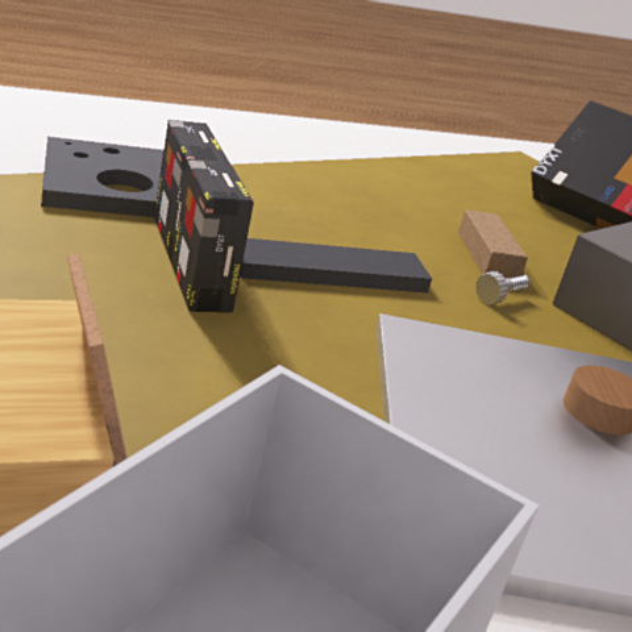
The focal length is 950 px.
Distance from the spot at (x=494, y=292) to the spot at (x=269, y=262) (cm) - 13.5 centimetres
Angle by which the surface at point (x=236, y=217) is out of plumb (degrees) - 0 deg
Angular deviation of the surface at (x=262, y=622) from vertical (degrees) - 90 deg
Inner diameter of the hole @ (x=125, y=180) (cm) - 3.6 centimetres
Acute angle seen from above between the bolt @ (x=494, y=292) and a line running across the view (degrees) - 38 deg
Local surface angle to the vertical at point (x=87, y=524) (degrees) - 0 deg
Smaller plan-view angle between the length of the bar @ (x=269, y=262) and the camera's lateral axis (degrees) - 13 deg
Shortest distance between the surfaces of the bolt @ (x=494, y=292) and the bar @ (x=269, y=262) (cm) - 2.9 centimetres
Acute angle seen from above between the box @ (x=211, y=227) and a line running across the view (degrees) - 72 deg
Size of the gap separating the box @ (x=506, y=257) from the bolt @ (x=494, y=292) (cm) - 1.5 centimetres
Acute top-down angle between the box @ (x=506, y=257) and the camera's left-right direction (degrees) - 83 deg
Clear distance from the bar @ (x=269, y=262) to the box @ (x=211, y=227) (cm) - 1.4 centimetres
